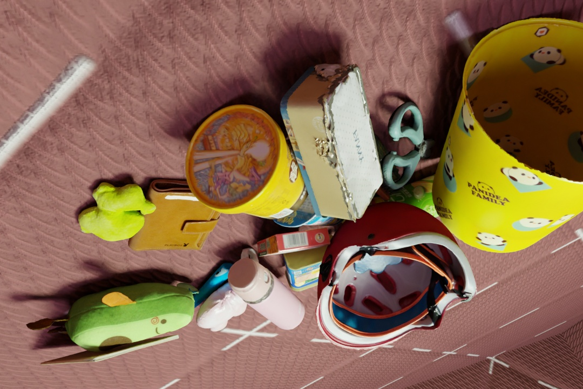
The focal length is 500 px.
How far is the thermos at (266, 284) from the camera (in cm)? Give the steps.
Edge pixels: (235, 261), (295, 327)
Physical size parallel to the image plane ≈ 15.5 cm
Size in pixels = √((295 - 235)² + (327 - 261)²) = 89 px
Distance = focal length · physical size / size in pixels = 500 · 15.5 / 89 = 87.1 cm
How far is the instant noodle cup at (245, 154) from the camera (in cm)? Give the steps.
Edge pixels: (186, 177), (302, 177)
Physical size parallel to the image plane ≈ 13.5 cm
Size in pixels = 302 - 186 = 116 px
Distance = focal length · physical size / size in pixels = 500 · 13.5 / 116 = 58.2 cm
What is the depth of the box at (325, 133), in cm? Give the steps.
Edge pixels: (319, 64), (354, 220)
Physical size parallel to the image plane ≈ 18.1 cm
Size in pixels = √((354 - 319)² + (220 - 64)²) = 160 px
Distance = focal length · physical size / size in pixels = 500 · 18.1 / 160 = 56.6 cm
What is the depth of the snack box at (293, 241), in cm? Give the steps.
Edge pixels: (256, 248), (331, 235)
Physical size parallel to the image plane ≈ 11.5 cm
Size in pixels = √((331 - 256)² + (248 - 235)²) = 76 px
Distance = focal length · physical size / size in pixels = 500 · 11.5 / 76 = 75.7 cm
